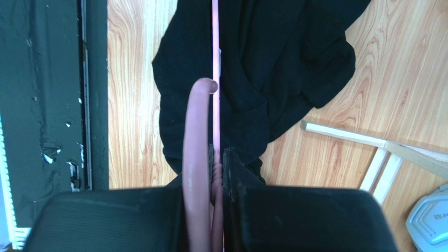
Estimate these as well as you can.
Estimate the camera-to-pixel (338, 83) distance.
Close to 30.8 cm.
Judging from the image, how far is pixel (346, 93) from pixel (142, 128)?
Around 31.6 cm.
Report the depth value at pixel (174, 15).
Roughly 26.8 cm.
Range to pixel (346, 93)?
About 33.7 cm from the camera.
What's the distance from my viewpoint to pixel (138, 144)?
About 35.4 cm.
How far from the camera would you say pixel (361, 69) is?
Its depth is about 32.7 cm.
